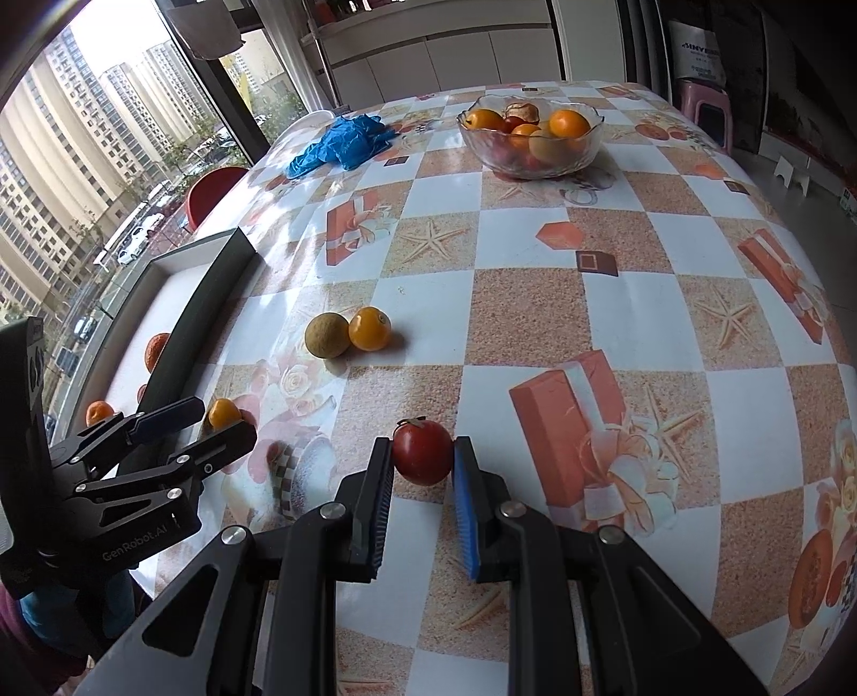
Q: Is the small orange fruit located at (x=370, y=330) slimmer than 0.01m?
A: No.
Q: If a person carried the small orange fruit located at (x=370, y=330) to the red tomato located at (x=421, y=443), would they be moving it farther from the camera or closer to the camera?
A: Closer.
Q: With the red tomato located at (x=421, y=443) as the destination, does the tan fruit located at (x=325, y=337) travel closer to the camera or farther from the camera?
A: Closer.
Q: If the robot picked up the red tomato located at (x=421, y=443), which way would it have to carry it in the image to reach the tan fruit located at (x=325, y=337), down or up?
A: Up.
